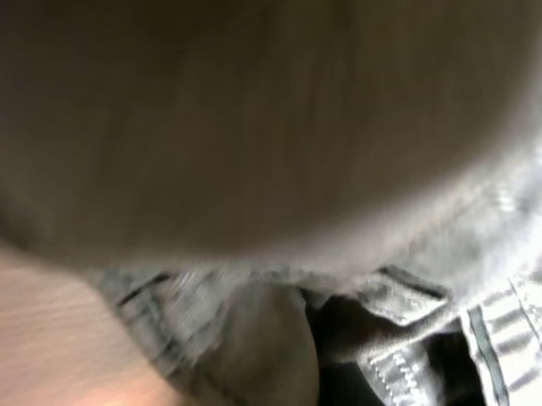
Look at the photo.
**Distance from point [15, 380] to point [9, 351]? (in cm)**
1.4 centimeters

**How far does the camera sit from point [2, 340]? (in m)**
Estimated at 0.101 meters.

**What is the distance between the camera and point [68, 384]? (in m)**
Estimated at 0.118 meters.

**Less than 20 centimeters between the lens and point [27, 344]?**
Yes

